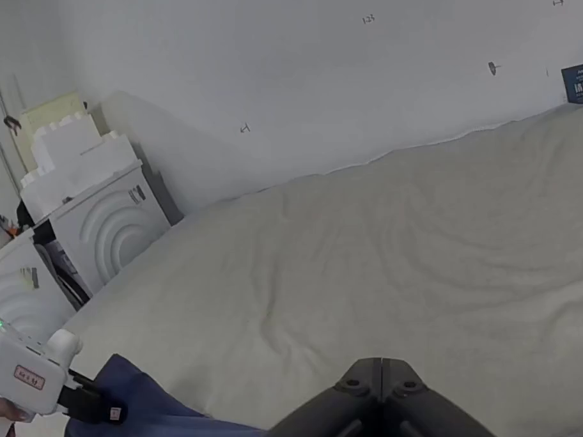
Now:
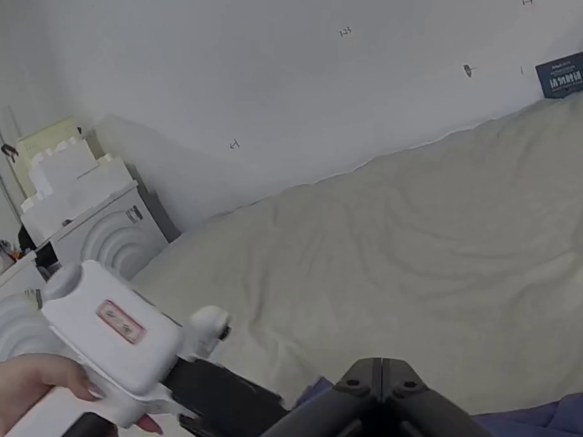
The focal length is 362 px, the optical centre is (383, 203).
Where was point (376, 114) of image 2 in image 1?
[395, 107]
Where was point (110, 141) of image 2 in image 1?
[116, 118]
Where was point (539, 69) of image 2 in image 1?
[565, 73]
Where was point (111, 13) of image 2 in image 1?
out of view
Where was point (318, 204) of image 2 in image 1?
[332, 196]
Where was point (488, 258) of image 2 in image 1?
[521, 270]
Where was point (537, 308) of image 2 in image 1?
[577, 329]
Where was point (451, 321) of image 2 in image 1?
[484, 337]
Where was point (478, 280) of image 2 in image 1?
[512, 294]
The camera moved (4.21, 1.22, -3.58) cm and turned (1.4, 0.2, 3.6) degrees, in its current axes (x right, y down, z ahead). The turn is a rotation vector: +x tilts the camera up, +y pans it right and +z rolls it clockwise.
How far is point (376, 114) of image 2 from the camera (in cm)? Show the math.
Match in image 1: (395, 107)
Lens distortion: small
Without the rotation = (395, 107) rotated by (-1.4, -0.2, -3.6) degrees = (388, 116)
Shift in x = 388 - 376 = 12 px
Pixels from centre = 388 - 383 = 5 px
Depth = (focal length * move right - pixels from centre * move ahead) / shift = (362 * 4.21 - 5 * (-3.58)) / 12 = (1524.02 - (-17.9)) / 12 = 1541.92 / 12 = 128.5 cm
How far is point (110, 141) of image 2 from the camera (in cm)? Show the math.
Match in image 1: (116, 118)
Lens distortion: too large to triangulate
Depth by eye ~ 158.3 cm
